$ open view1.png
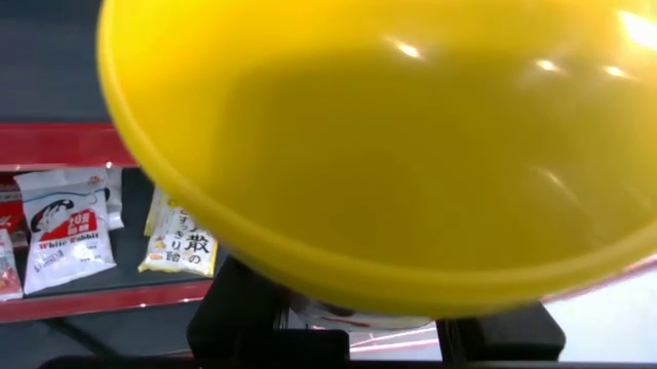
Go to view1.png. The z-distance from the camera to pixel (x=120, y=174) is 27.8 in.
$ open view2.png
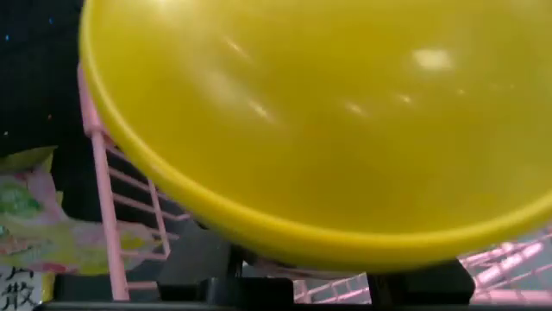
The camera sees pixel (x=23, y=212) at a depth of 9.3 in.
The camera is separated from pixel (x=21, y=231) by 9.9 in.
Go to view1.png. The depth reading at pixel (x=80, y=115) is 10.9 in.
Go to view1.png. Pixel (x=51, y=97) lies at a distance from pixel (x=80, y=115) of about 1.4 in.
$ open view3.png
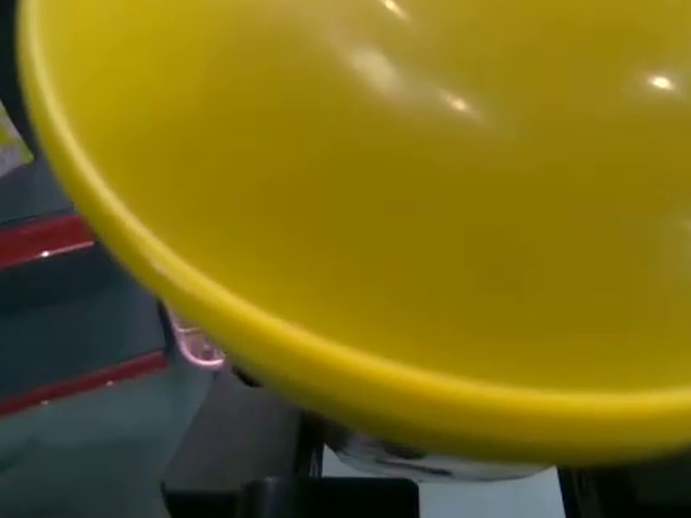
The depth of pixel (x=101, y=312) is 36.3 in.
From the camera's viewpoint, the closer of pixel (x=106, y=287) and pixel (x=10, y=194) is pixel (x=10, y=194).
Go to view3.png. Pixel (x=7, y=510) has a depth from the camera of 36.8 in.
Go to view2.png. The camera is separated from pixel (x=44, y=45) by 12.8 in.
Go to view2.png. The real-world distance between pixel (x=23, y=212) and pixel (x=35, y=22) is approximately 8.1 in.
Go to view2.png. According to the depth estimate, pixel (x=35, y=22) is 11.9 in from the camera.
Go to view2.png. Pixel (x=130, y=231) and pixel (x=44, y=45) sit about 9.4 in from each other.
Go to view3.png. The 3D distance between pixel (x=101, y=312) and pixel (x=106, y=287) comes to 1.7 in.
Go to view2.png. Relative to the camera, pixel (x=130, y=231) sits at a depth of 12.7 in.
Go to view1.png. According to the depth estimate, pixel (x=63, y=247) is 23.2 in from the camera.
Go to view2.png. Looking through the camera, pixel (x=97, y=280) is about 15.1 in away.
